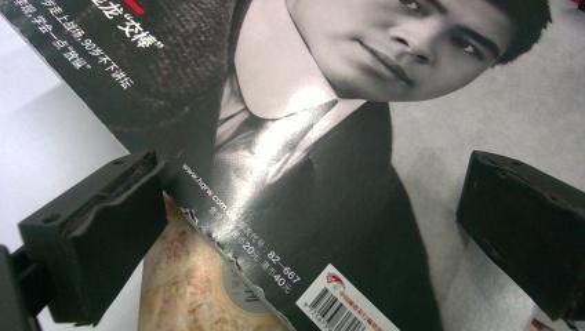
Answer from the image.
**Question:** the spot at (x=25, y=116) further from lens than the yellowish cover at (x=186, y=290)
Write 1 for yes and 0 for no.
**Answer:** 1

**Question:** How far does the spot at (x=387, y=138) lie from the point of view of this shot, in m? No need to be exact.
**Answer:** approximately 0.10 m

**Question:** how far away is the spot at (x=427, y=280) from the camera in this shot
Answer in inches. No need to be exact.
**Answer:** approximately 3 in

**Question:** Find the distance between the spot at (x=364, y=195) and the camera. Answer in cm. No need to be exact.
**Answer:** approximately 9 cm

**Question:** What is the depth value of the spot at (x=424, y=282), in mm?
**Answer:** approximately 80 mm

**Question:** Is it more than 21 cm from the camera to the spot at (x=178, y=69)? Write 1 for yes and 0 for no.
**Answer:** 0

